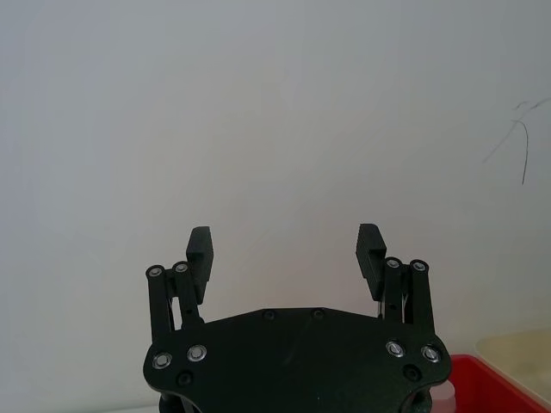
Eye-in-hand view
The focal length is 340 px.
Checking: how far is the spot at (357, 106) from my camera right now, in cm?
about 50.0 cm
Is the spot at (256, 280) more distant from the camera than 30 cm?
yes
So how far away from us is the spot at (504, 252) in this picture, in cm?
about 56.8 cm
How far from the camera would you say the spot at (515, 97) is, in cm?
about 53.7 cm
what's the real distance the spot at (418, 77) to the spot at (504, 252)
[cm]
about 32.9 cm
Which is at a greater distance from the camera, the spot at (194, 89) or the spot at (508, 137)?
the spot at (508, 137)
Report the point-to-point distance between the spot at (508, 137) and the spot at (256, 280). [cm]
about 47.1 cm
